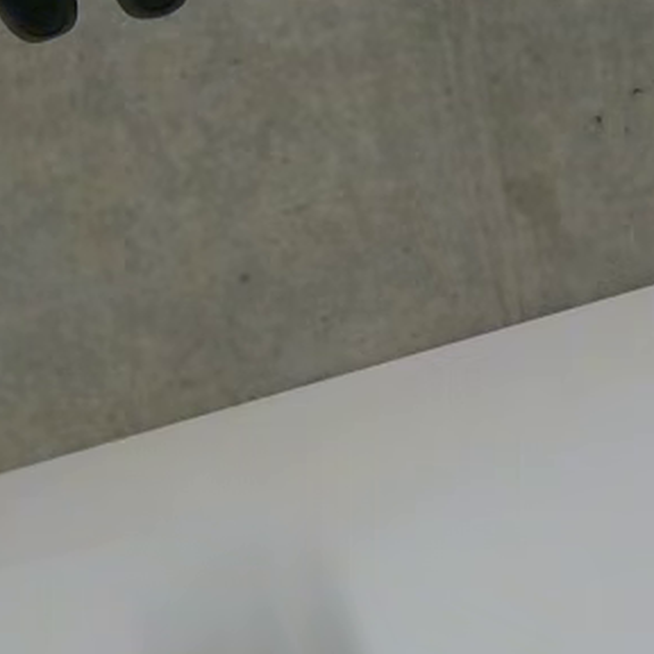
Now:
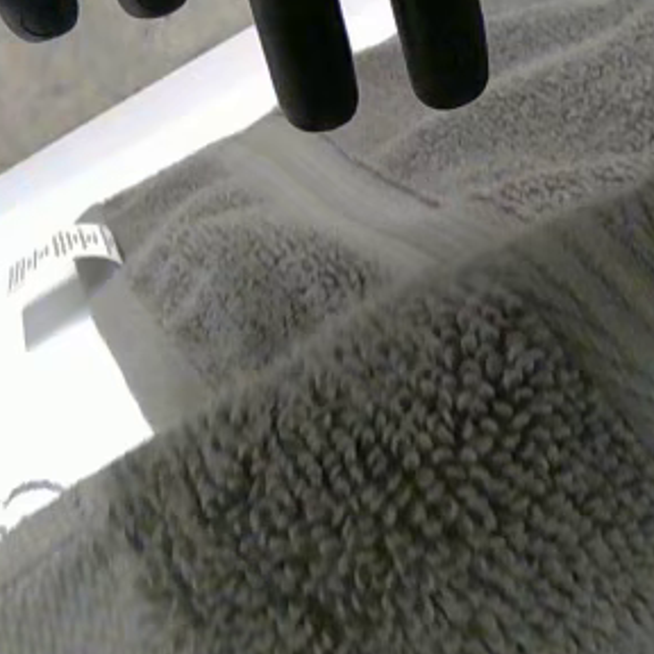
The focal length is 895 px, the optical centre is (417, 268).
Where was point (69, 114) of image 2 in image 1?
[188, 404]
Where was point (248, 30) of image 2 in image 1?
[363, 372]
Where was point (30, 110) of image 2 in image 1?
[157, 393]
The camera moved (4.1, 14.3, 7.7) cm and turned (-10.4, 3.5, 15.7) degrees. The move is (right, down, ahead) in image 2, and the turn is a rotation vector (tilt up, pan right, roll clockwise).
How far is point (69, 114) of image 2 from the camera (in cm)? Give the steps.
Same point in image 1: (188, 404)
Lens distortion: small
With the camera's turn undone = (188, 404) rotated by (10.4, -3.5, -15.7) degrees = (157, 307)
Shift in y = 307 - 114 = 193 px
Pixels from centre = 307 - 268 = 39 px
Depth = (focal length * move down - pixels from centre * move ahead) / shift = (895 * 14.3 - 39 * 7.7) / 193 = (12798.5 - 300.3) / 193 = 12498.2 / 193 = 64.8 cm
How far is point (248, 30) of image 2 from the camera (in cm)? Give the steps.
Same point in image 1: (363, 372)
Lens distortion: small
With the camera's turn undone = (363, 372) rotated by (10.4, -3.5, -15.7) degrees = (317, 229)
Shift in y = 229 - 30 = 199 px
Pixels from centre = 229 - 268 = -39 px
Depth = (focal length * move down - pixels from centre * move ahead) / shift = (895 * 14.3 - (-39) * 7.7) / 199 = (12798.5 - (-300.3)) / 199 = 13098.8 / 199 = 65.8 cm
